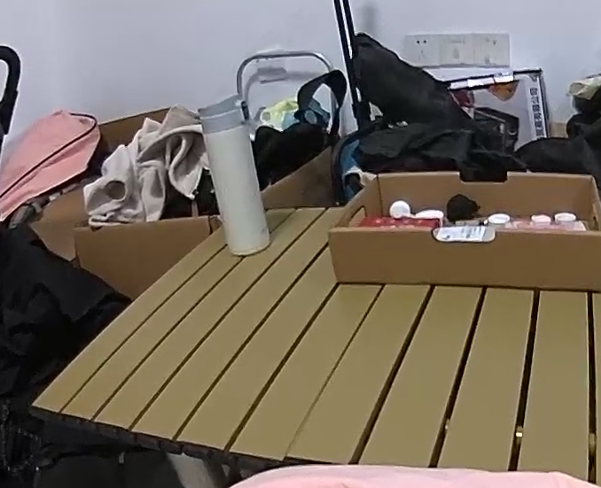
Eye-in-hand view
At what distance from the camera does pixel (19, 299) appear?

92.1 cm.

Tell me if pixel (252, 205) is nearer to the camera than 120 cm.

Yes.

Next, the distance between pixel (191, 477) and pixel (152, 111).

Roughly 112.3 cm in a straight line.

Let me check the distance from pixel (19, 299) to pixel (178, 33).

They're about 92.6 cm apart.

Pixel (590, 306) vs pixel (152, 111), which is nearer the lens?

Pixel (590, 306) is closer to the camera.

What's the camera depth reading for pixel (191, 477)?

Estimated at 95.8 cm.

Work out how far pixel (503, 406) is from the camera's viewpoint.

It's about 40.4 cm away.

